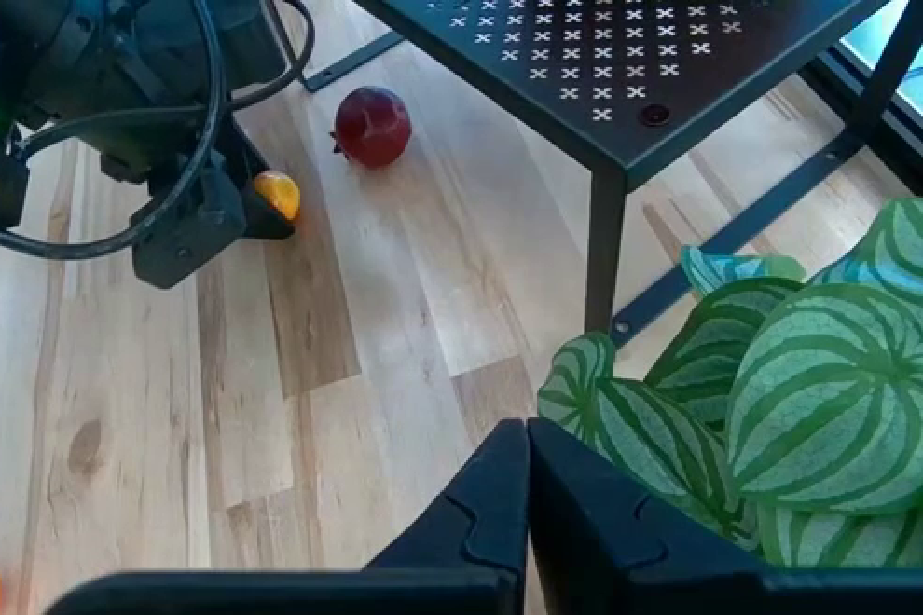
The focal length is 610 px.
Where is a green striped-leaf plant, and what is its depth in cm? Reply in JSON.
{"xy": [860, 403], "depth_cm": 14.7}
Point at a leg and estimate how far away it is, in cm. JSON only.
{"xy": [606, 202], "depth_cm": 21.0}
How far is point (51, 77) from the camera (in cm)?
23.9
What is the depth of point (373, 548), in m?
0.275
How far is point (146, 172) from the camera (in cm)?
30.0
